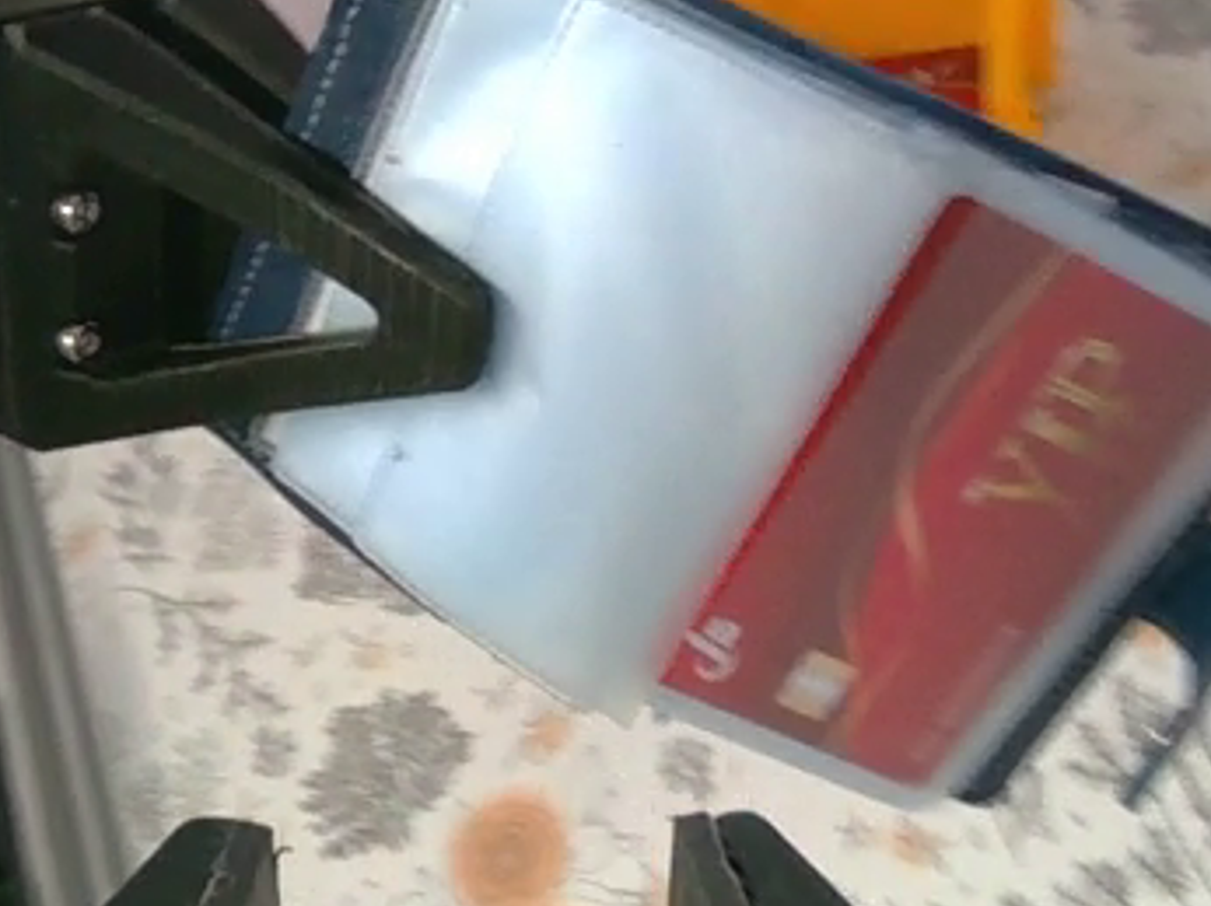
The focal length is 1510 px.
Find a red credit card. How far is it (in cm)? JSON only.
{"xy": [1037, 383], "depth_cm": 20.5}
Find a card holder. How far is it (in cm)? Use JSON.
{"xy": [677, 173], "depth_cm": 19.7}
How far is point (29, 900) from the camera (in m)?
0.526
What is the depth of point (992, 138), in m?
0.198
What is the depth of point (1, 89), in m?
0.214
